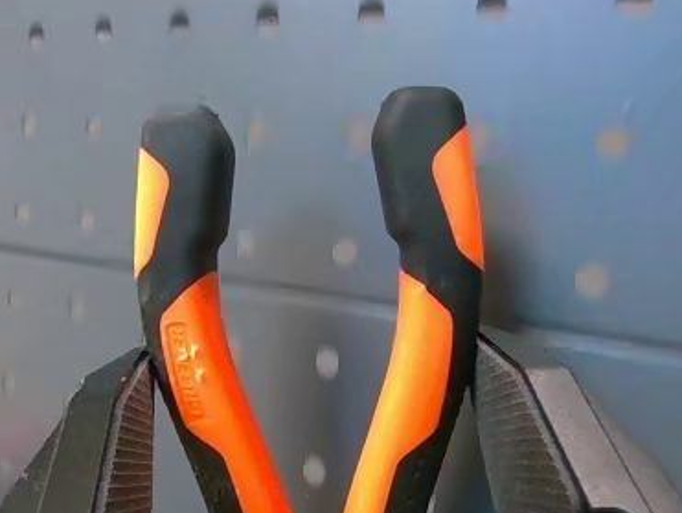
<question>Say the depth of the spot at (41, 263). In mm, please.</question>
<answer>It's about 222 mm away.</answer>
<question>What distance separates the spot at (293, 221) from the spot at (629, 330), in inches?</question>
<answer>Best guess: 3.1 in.</answer>
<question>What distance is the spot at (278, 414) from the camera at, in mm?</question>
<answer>178 mm.</answer>
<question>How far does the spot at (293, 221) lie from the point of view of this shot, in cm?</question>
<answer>17.9 cm, roughly.</answer>
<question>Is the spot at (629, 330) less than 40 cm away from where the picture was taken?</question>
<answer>yep</answer>
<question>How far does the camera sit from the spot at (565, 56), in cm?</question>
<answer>About 15.3 cm.</answer>
